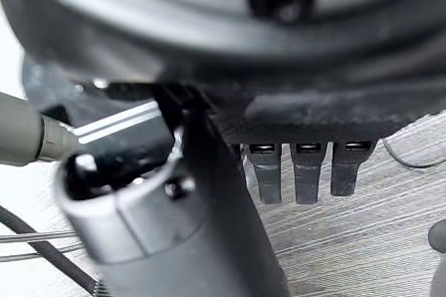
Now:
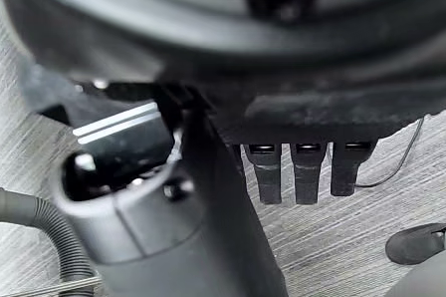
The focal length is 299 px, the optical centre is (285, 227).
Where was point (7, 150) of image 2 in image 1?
hidden
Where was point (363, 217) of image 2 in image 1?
[409, 200]
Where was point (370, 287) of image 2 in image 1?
[405, 272]
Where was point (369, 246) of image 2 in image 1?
[411, 230]
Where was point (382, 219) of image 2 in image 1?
[430, 204]
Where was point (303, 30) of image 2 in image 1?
on the gripper
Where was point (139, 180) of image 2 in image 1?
on the gripper
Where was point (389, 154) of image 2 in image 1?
out of view
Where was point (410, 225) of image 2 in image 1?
out of view
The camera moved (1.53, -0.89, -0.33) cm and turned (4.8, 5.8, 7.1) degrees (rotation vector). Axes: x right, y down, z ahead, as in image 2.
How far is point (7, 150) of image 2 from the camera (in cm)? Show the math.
Match in image 1: hidden, so can't triangulate
Depth ~ 120.1 cm
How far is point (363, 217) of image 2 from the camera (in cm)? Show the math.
Match in image 1: (409, 200)
Lens distortion: small
Corrected for the turn = (409, 200) rotated by (-4.8, -5.8, -7.1) degrees = (372, 213)
Parallax in x = 372 - 363 = 9 px, too small to triangulate
Depth ~ 60.2 cm
